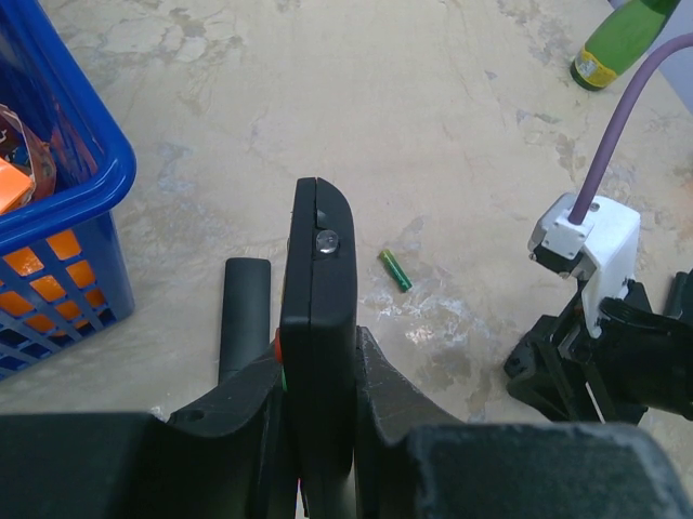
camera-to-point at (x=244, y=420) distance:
69 mm.
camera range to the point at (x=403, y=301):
391 mm.
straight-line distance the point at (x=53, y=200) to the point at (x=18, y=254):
55 mm.
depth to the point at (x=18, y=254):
176 mm.
